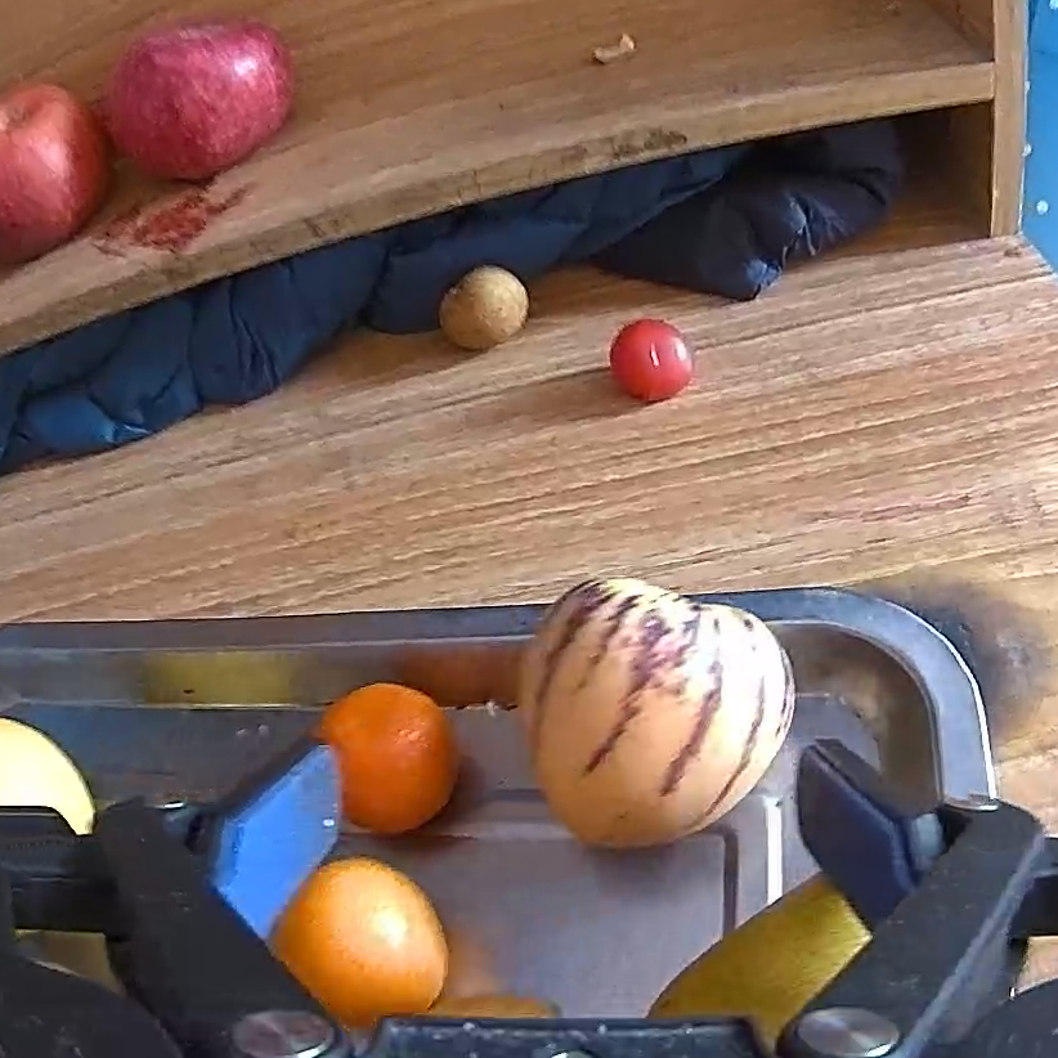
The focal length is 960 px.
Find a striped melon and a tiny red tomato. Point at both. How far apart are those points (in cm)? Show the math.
Striped melon: at (653, 698), depth ≈ 17.0 cm
Tiny red tomato: at (653, 355), depth ≈ 28.0 cm
Difference in the image plane ≈ 8.1 cm
Depth difference = 28.0 - 17.0 = 11.0 cm
Distance = √(difference in the image plane² + depth difference²) = √(8.1² + 11.0²) = 13.7 cm
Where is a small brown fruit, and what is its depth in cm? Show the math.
Position in the image: (488, 309)
Edge pixels: (450, 340), (519, 279)
Size in pixels = √((519 - 450)² + (340 - 279)²) = 92 px
Actual size ≈ 3.1 cm
Distance from the camera = focal length × actual size / size in pixels = 960 × 3.1 / 92 = 32.3 cm
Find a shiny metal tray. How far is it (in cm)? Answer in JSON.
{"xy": [166, 709], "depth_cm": 24.9}
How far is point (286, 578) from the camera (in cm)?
27.5
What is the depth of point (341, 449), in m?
0.31
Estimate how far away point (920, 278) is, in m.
0.30
